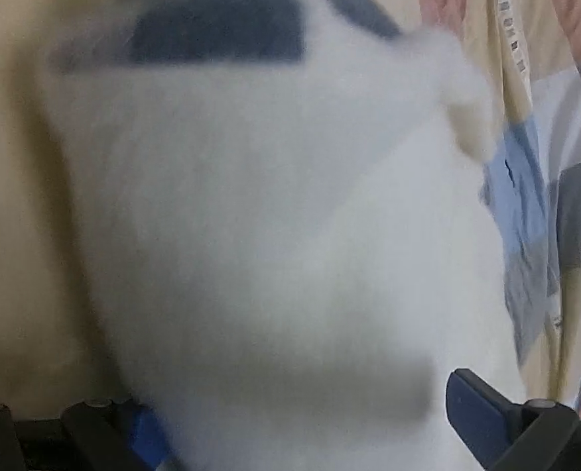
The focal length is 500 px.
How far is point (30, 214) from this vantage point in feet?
0.420

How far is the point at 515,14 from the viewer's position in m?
0.633

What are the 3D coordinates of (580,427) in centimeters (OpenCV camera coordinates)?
(5.7, 3.8, 8.1)

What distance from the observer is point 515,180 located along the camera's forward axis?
68.3 cm

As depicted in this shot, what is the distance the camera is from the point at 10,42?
0.394 feet

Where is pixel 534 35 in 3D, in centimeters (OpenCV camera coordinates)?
(39.3, -33.6, 70.0)

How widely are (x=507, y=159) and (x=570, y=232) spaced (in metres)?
0.206

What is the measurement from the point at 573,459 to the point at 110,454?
0.086 m

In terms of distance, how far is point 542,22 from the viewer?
69.7 cm

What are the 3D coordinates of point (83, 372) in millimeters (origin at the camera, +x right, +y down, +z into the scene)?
(-63, 41, 137)

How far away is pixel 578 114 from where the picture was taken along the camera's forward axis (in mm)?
728

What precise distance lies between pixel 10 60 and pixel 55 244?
0.056 metres

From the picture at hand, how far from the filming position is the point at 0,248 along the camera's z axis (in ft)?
0.395

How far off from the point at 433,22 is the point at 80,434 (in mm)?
455

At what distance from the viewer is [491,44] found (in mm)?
610

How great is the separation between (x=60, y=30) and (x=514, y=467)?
0.160m

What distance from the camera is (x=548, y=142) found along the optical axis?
29.40 inches
